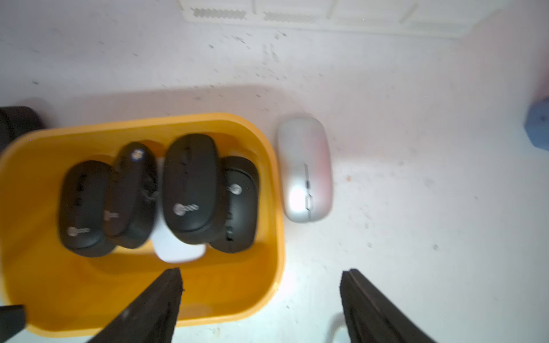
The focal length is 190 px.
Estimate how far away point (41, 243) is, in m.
0.20
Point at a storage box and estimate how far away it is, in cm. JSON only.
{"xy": [75, 291], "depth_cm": 19.3}
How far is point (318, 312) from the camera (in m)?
0.23
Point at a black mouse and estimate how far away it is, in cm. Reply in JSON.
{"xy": [241, 170], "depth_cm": 20.1}
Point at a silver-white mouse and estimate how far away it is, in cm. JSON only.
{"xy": [304, 150], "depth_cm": 21.2}
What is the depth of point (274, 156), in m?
0.17
